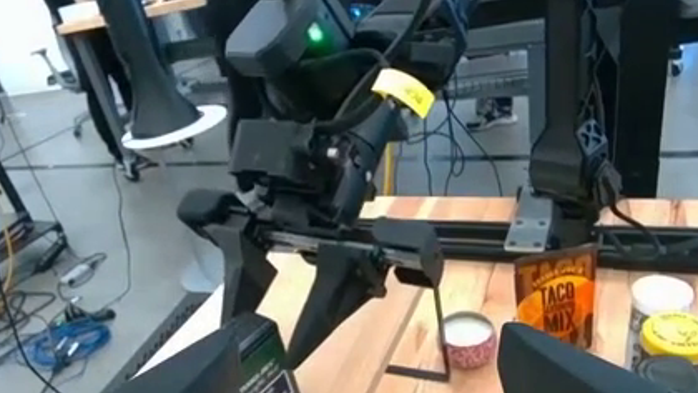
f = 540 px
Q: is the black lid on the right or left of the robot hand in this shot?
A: right
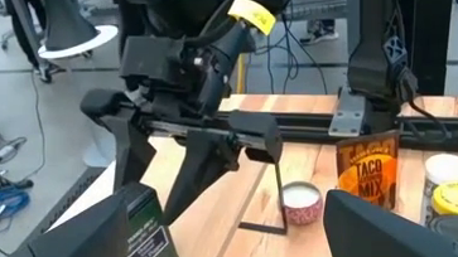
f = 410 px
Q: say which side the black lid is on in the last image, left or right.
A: right
